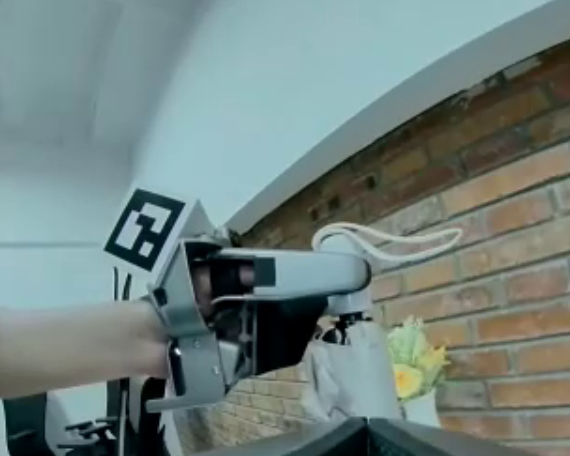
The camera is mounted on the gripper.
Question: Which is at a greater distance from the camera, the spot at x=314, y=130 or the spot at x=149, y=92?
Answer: the spot at x=149, y=92

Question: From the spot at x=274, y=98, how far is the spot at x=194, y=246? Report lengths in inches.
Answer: about 23.8 inches

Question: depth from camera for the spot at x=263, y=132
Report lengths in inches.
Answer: about 28.4 inches

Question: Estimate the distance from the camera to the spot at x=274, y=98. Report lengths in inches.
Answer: about 27.4 inches

